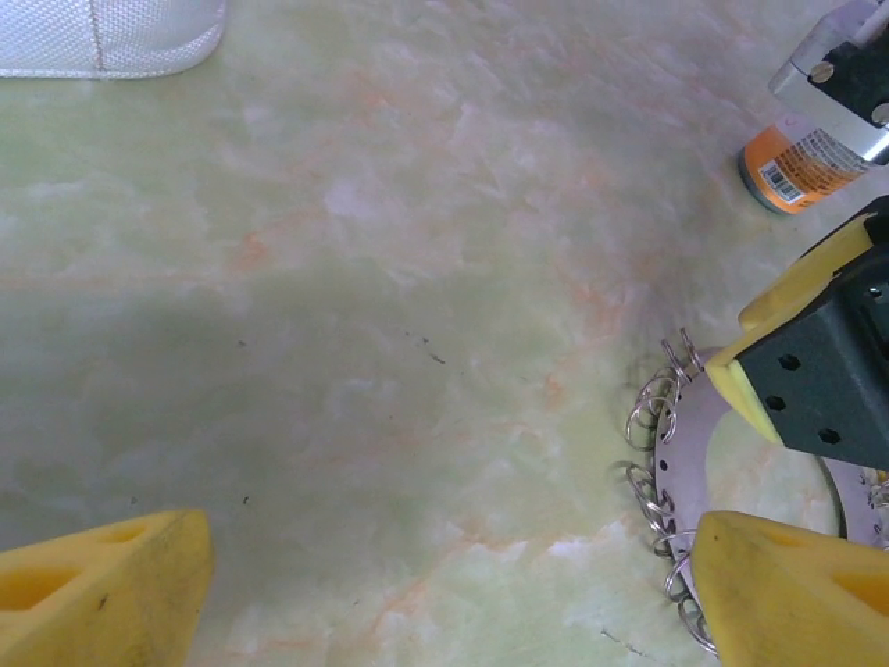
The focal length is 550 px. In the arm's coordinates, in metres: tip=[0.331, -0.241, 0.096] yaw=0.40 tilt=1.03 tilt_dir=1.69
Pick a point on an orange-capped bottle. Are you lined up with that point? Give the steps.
Orange-capped bottle: at (795, 166)
Going straight down, the gripper lands at: (335, 540)
Offset right in the picture ~ 0.231 m
Offset up in the picture ~ 0.206 m
Picture right, in the arm's axes = (cos(yaw), sin(yaw)) = (cos(0.40), sin(0.40)) = (0.921, 0.389)
Picture up, in the arm's axes = (-sin(yaw), cos(yaw)) = (-0.389, 0.921)
Move = offset right * picture right + offset up * picture up = 0.231 * (0.921, 0.389) + 0.206 * (-0.389, 0.921) = (0.133, 0.280) m
Target = tip + move = (0.331, -0.241) + (0.133, 0.280) = (0.464, 0.039) m
Distance to move = sqrt(0.133**2 + 0.280**2) = 0.310 m
Lined up (within 0.02 m)? 0.310 >= 0.02, so no
